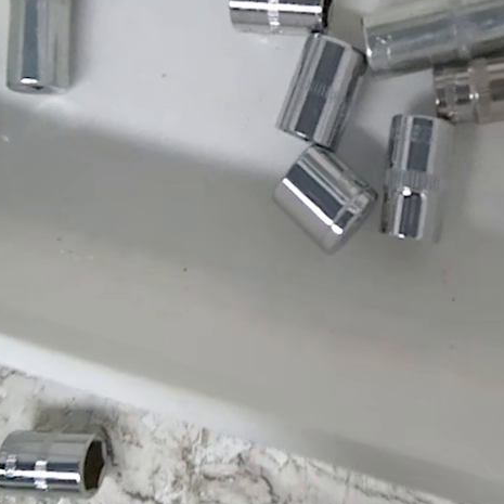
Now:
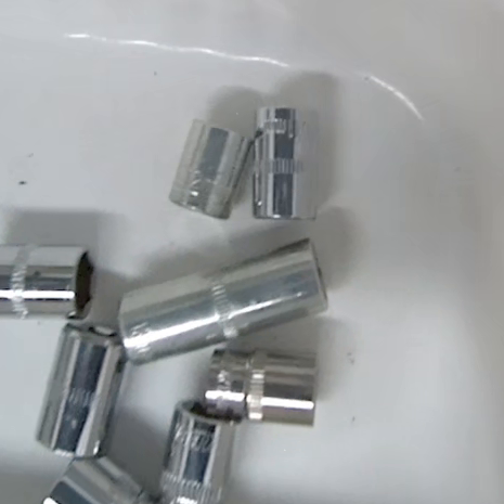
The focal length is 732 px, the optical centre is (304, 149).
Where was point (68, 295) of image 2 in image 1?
[316, 10]
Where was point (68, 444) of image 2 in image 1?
[306, 130]
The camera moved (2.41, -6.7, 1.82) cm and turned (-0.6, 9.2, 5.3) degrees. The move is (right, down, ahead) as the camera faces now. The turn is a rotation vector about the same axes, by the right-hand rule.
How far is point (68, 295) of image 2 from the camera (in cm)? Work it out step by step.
In image 1: (316, 10)
Lens distortion: small, but non-square pixels can throw off triangulation
Estimated depth ~ 17.1 cm
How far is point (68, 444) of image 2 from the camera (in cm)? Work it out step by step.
In image 1: (306, 130)
Lens distortion: small, but non-square pixels can throw off triangulation
Estimated depth ~ 16.7 cm
